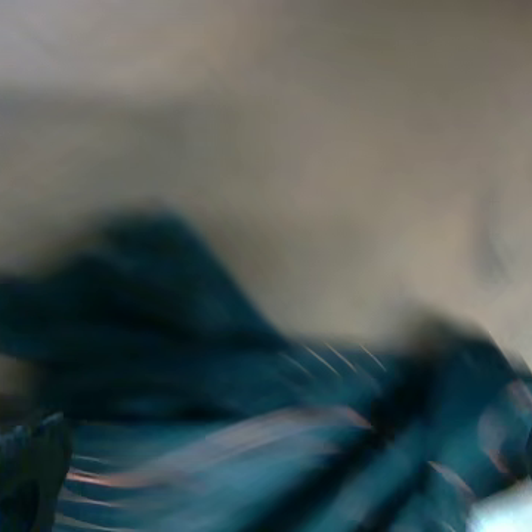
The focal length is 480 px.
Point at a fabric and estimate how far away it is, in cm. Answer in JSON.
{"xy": [251, 429], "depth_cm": 24.2}
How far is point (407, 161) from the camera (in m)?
0.295
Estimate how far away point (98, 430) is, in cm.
23.6
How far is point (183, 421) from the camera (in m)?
0.241
